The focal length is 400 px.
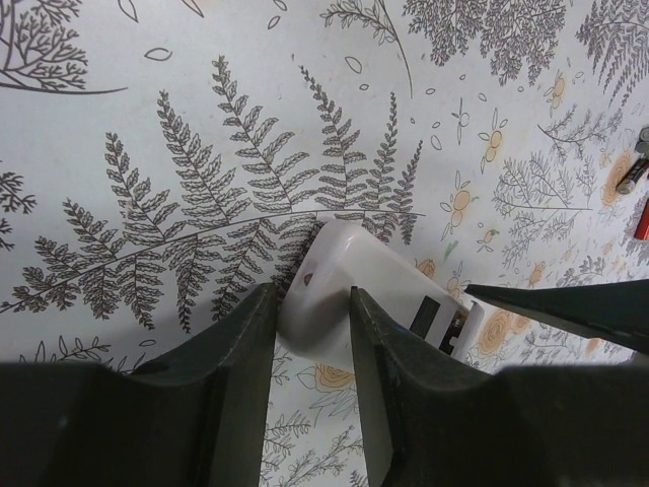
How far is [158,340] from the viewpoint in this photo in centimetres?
13.2

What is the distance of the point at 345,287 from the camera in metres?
0.153

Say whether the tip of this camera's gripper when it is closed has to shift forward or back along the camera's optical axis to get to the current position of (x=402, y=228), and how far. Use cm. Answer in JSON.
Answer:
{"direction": "forward", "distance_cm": 3.7}

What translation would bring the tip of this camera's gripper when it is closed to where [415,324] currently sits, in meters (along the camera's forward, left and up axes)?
(0.038, -0.048, -0.018)

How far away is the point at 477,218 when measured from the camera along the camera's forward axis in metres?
0.221

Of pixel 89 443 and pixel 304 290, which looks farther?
pixel 304 290

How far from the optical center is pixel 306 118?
0.137 metres

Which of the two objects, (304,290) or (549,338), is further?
(549,338)

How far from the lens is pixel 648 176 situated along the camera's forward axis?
0.362m

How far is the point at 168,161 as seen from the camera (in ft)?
0.377

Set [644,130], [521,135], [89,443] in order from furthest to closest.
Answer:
[644,130]
[521,135]
[89,443]

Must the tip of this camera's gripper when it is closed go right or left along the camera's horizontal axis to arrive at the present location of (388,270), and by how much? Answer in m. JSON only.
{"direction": "right", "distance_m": 0.031}

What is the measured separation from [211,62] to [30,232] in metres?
0.066

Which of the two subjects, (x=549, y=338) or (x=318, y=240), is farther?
(x=549, y=338)

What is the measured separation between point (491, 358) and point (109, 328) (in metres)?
0.271

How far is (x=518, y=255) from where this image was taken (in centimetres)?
26.6

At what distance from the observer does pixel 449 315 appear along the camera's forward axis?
203 millimetres

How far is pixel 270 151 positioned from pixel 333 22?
0.047 m

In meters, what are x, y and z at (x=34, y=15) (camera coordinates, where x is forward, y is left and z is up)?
(0.088, 0.063, 0.052)

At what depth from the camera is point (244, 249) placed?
0.140m

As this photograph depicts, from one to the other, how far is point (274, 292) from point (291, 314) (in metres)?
0.016

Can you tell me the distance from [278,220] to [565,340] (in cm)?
37.3

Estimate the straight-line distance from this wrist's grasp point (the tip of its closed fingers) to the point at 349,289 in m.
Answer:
0.015

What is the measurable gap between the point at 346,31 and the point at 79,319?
0.124m

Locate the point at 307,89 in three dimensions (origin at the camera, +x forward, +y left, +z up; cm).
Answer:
(13.3, 0.3, 5.3)

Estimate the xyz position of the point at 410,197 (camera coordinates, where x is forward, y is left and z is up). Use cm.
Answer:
(18.2, -4.3, 2.3)

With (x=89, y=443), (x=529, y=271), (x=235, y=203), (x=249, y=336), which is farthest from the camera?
(x=529, y=271)
